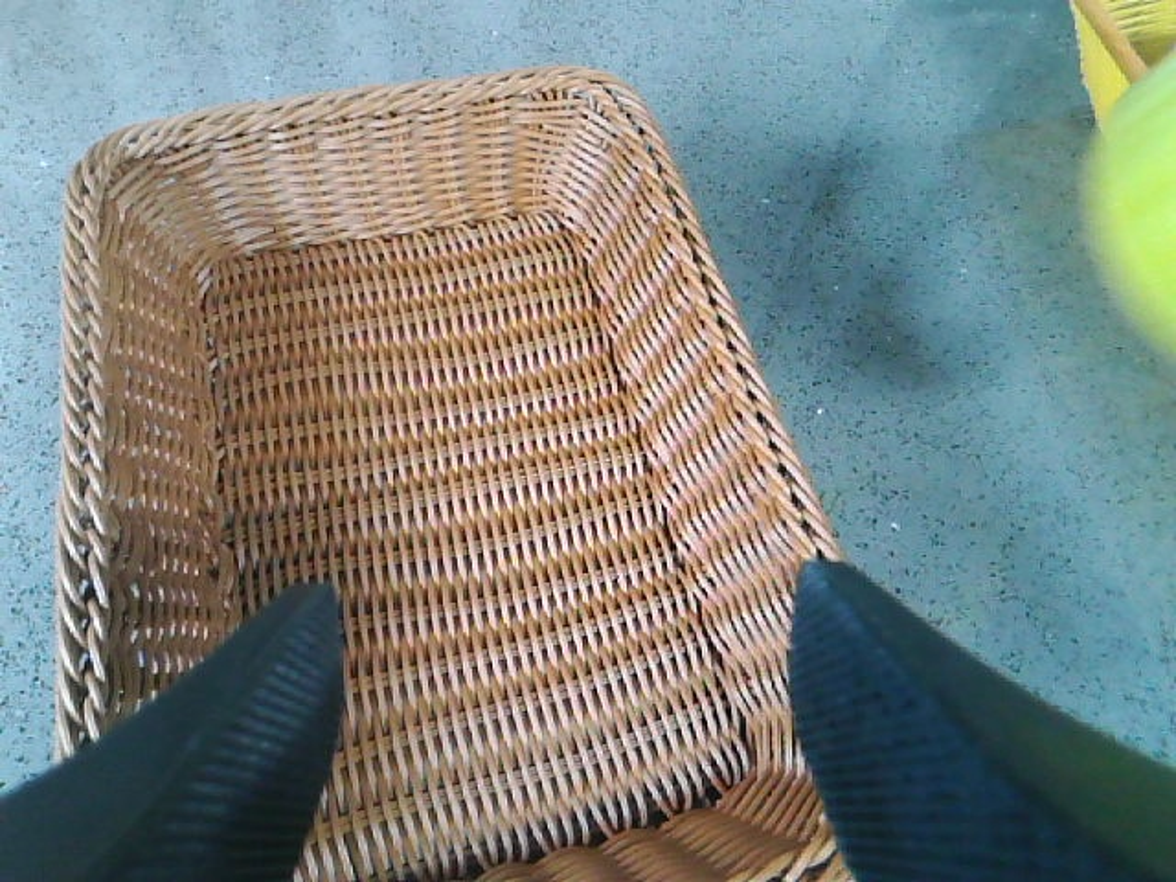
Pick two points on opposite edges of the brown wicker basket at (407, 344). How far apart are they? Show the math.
Real span ≈ 24.8 cm
Edge pixels: (63, 477), (804, 473)
Apparent span = sqrt((804 - 63)^2 + (477 - 473)^2) = 741 px
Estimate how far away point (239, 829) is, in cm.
7.2
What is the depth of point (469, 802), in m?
0.31
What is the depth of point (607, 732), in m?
0.32
